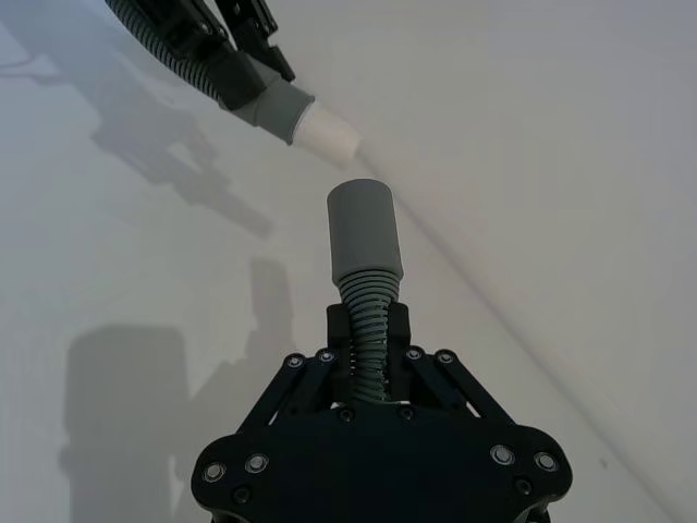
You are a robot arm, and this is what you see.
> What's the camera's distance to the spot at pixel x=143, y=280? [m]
Roughly 0.243 m from the viewpoint.
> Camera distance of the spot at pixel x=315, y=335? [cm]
Roughly 27.9 cm.
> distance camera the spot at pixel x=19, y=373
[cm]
The camera is 19.1 cm from the spot at pixel x=19, y=373.
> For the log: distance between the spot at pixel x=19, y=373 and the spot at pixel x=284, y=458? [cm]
That's roughly 16.0 cm.
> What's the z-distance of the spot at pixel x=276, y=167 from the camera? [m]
Maybe 0.362 m.
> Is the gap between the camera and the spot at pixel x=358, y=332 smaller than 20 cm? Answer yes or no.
Yes.
